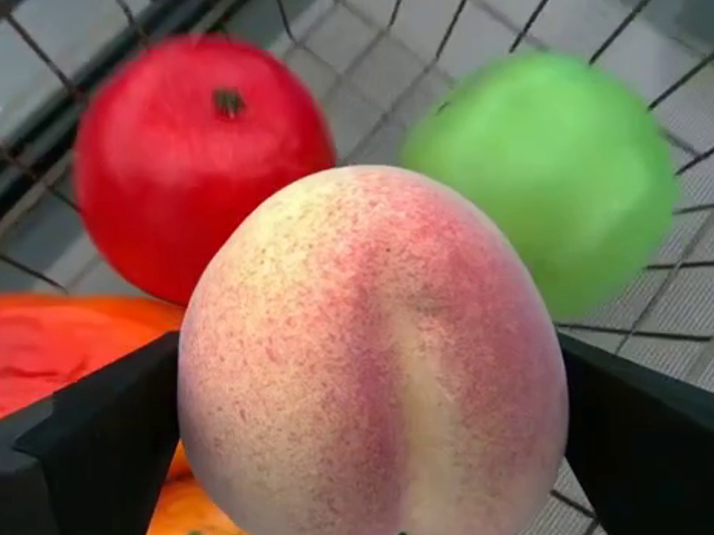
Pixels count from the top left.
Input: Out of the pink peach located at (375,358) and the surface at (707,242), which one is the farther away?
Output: surface at (707,242)
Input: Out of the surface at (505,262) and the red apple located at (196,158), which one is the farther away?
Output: red apple located at (196,158)
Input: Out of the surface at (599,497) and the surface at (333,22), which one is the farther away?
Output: surface at (333,22)
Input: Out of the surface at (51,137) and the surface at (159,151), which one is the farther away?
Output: surface at (51,137)
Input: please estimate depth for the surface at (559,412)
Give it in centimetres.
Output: 8
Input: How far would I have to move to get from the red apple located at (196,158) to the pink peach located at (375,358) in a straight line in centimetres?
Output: 8
